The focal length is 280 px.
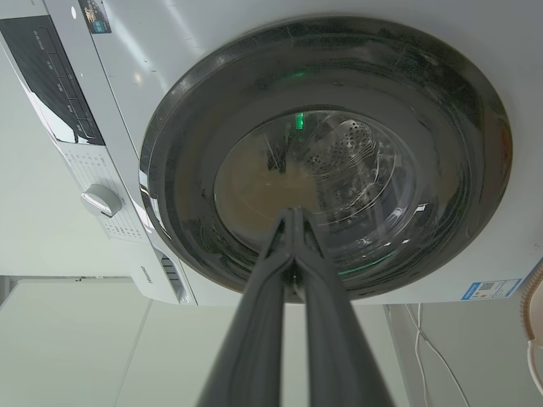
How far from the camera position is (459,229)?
0.394 m

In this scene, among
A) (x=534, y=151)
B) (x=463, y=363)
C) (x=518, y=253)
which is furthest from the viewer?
(x=463, y=363)

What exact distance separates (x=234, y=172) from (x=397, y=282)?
13.69 inches

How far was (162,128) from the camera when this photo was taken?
1.059ft

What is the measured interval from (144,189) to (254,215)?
17.3cm

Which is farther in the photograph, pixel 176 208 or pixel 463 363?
pixel 463 363

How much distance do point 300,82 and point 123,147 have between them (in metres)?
0.268

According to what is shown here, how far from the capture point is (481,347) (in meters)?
0.722

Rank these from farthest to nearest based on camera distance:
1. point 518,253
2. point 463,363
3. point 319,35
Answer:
point 463,363 → point 518,253 → point 319,35

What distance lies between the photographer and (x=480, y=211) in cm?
36.8

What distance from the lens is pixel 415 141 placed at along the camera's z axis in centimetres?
32.6

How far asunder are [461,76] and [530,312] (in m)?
0.410

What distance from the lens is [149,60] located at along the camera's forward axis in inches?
12.74

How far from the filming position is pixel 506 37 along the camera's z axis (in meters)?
0.281

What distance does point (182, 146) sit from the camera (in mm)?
341

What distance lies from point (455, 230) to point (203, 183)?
376 millimetres

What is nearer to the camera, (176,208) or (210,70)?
(210,70)

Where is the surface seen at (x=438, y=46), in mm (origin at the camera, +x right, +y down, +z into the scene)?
(166, -158, 261)

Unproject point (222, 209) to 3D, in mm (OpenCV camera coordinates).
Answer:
(-76, 9, 440)

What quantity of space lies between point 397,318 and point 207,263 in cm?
119.9

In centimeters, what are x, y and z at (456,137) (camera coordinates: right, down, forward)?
(21.8, -7.8, 31.1)

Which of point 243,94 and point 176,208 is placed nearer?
point 243,94

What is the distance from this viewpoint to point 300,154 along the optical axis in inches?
16.08
